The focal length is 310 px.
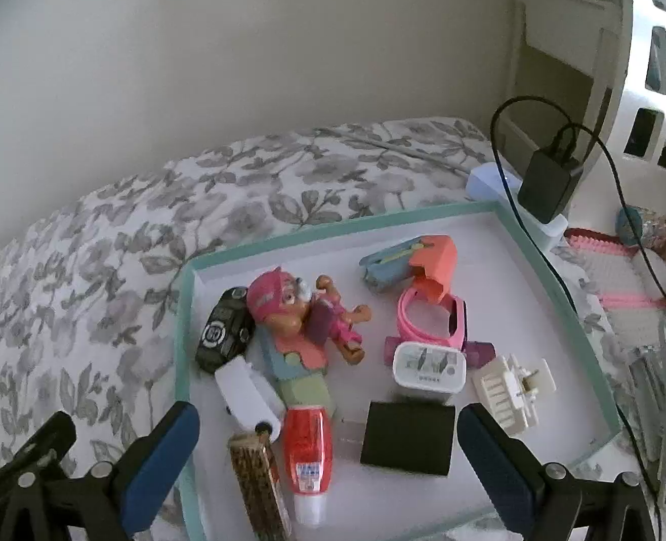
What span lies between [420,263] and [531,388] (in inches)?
4.40

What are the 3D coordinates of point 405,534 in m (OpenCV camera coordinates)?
(0.046, 0.156, 0.134)

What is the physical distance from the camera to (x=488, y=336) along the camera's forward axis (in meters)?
0.212

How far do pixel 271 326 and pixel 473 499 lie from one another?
17.3 centimetres

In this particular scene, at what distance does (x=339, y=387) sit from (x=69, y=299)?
1.127ft

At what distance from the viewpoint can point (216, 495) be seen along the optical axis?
0.155m

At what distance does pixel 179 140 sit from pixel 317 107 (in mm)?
236

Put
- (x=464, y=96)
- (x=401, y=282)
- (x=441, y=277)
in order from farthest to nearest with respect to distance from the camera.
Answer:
(x=464, y=96) > (x=401, y=282) > (x=441, y=277)

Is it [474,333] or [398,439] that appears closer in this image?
[398,439]

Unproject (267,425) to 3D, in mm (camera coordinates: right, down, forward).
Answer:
(-35, 83, 150)

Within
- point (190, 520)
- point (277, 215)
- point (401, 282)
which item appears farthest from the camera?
point (277, 215)

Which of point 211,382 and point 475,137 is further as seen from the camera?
point 475,137

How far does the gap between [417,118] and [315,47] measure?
0.686 feet

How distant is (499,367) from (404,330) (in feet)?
0.221

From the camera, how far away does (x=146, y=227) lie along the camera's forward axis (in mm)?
338

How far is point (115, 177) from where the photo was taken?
1.529 ft

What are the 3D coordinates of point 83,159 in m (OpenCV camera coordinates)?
(-0.461, -0.231, 0.421)

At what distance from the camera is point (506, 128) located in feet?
1.518

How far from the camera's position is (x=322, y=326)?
19.0 cm

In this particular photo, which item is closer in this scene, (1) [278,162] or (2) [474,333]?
(2) [474,333]

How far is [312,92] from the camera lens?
439mm

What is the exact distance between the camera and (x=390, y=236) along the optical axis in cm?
27.5

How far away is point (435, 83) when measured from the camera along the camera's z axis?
0.436 meters
